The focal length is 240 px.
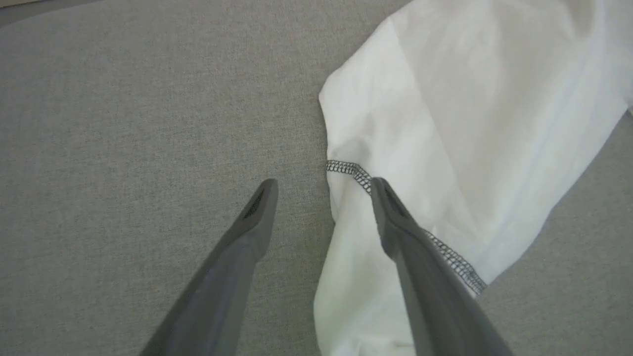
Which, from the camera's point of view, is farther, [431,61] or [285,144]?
[431,61]

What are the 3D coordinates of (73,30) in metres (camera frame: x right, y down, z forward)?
(-0.218, -0.126, 0.207)

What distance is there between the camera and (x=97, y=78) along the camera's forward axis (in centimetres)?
19.1

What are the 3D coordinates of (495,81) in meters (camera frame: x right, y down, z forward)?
(0.146, -0.071, 0.192)

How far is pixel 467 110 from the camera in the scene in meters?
0.191

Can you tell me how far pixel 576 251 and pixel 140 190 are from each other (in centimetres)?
32.4

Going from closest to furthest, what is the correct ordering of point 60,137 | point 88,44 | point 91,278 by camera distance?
point 91,278 → point 60,137 → point 88,44

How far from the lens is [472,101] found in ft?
0.629

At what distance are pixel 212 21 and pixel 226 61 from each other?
0.046 m

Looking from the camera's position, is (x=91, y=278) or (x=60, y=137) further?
(x=60, y=137)

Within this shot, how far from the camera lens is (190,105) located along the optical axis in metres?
0.185

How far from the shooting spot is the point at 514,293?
16.1cm

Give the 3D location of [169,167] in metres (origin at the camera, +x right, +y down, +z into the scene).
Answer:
(-0.106, -0.001, 0.175)

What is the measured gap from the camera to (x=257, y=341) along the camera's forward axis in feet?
0.498

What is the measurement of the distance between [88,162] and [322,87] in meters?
0.186

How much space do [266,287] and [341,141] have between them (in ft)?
0.373

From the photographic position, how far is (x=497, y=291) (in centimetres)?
16.1

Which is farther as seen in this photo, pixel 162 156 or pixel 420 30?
pixel 420 30

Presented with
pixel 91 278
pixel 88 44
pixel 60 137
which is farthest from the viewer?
pixel 88 44

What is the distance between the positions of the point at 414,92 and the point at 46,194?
0.293m

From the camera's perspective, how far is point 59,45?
7.95 inches

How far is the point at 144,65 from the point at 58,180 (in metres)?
0.109

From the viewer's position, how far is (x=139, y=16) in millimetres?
211
